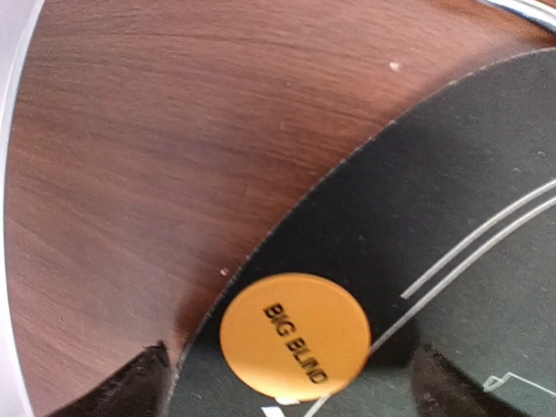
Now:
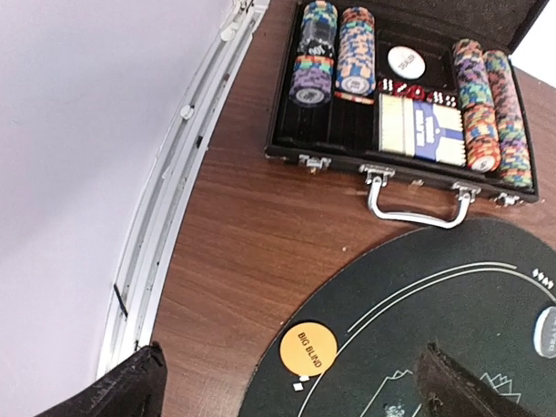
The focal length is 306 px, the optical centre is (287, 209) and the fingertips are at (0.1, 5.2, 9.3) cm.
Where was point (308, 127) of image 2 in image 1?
out of view
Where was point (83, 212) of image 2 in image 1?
out of view
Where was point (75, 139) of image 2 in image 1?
out of view
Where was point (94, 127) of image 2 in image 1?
out of view
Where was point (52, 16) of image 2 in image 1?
out of view
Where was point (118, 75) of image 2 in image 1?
out of view
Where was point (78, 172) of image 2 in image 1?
out of view
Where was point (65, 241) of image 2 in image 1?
out of view
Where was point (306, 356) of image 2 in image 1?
[289, 360]
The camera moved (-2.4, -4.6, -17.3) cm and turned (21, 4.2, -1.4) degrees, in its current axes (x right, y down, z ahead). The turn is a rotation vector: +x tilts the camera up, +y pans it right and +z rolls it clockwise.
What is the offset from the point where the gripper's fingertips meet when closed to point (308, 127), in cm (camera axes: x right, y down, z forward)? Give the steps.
In image 1: out of view, so can't triangulate
Depth: about 27.3 cm
Right of the camera: about 1.9 cm
Down from the camera: about -7.6 cm
From the fingertips = (right, down, depth) - fingertips = (1.9, -7.6, 27.3) - (0.1, 5.2, 9.3) = (1.8, -12.8, 18.0) cm
Between the fingers? no
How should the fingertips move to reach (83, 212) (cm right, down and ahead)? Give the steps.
In image 1: out of view, so can't triangulate
Depth: about 22.2 cm
Right of the camera: about -17.4 cm
Down from the camera: about 0.2 cm
From the fingertips = (right, down, depth) - fingertips = (-17.4, 0.2, 22.2) - (0.1, 5.2, 9.3) = (-17.5, -5.0, 12.9) cm
Between the fingers? no
